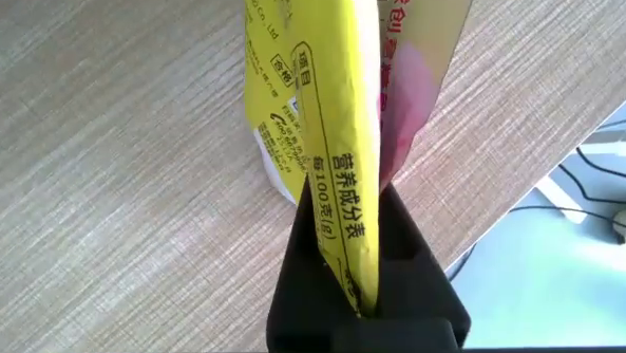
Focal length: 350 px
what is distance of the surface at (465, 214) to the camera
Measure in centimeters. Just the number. 23.7
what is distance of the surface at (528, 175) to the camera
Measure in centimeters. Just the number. 24.1
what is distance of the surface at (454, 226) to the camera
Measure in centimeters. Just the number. 23.6
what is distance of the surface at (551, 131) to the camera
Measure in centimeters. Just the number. 24.3
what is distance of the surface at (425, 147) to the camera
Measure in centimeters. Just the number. 23.1
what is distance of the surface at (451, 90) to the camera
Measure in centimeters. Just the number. 23.0
